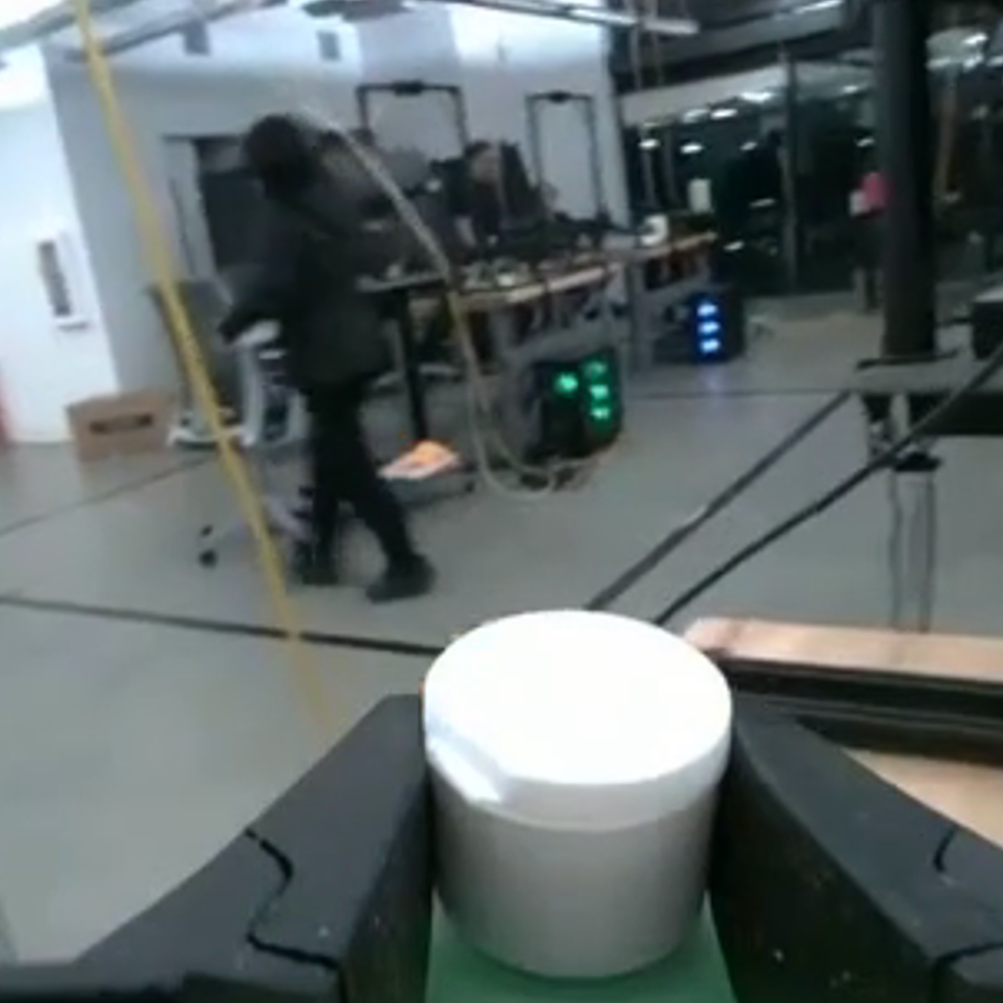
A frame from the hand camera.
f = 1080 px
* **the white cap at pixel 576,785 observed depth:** 8.2 cm
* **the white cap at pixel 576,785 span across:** 2.2 cm
